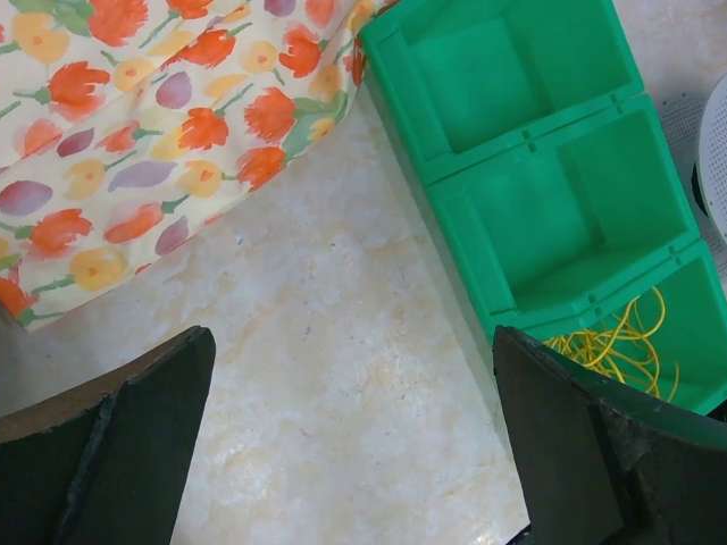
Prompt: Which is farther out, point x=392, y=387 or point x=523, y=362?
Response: Point x=392, y=387

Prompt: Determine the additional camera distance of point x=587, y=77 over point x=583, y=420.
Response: 30.5cm

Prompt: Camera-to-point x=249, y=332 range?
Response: 33.5cm

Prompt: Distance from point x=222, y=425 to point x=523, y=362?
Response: 25.3cm

